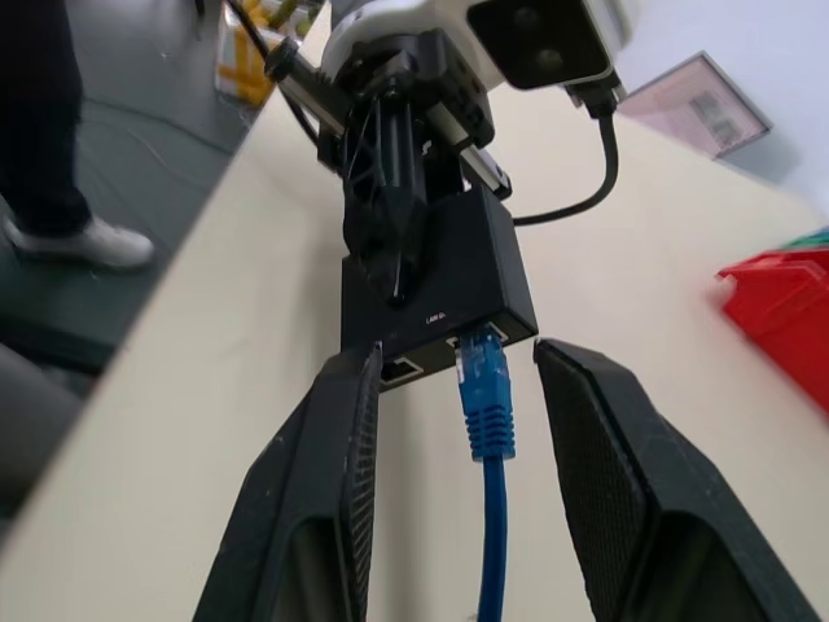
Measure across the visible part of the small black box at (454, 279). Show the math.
Real size: about 5.9 cm
Opposite edges: (341, 322), (520, 255)
Size in pixels = sqrt((520 - 341)^2 + (322 - 255)^2) = 191 px
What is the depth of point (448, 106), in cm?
17.4
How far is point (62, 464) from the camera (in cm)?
18.1
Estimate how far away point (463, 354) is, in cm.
13.8
